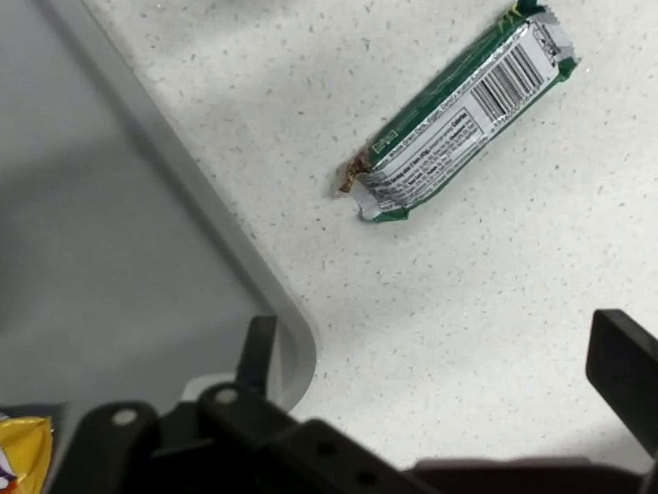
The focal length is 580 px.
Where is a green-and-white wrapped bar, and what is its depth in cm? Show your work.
Pixel: (459, 111)
Edges: (359, 210), (559, 23)
Span in the image = sqrt((559 - 359)^2 + (210 - 23)^2) = 274 px
Physical span: about 13.4 cm
Distance = focal length * physical span / span in the image = 580 * 13.4 / 274 = 28.4 cm
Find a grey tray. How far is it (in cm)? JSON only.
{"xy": [77, 308], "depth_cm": 31.8}
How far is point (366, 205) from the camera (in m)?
0.318
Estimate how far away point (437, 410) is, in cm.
41.3
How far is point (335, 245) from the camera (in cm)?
33.2
